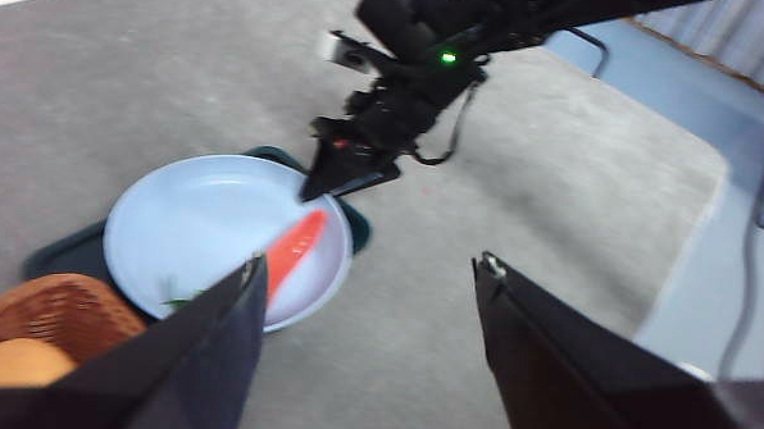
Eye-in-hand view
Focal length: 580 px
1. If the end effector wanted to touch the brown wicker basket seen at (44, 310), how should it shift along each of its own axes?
Left by 0.224 meters / down by 0.167 meters / forward by 0.221 meters
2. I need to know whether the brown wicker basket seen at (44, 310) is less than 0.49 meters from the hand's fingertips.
Yes
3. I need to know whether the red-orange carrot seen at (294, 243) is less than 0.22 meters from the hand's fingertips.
No
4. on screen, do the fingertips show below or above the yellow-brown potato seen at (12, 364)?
Above
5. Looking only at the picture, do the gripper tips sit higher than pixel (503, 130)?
No
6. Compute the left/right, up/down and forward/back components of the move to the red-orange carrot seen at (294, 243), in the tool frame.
Left by 0.074 meters / down by 0.196 meters / forward by 0.365 meters
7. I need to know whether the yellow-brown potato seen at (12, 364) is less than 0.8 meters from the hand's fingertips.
Yes
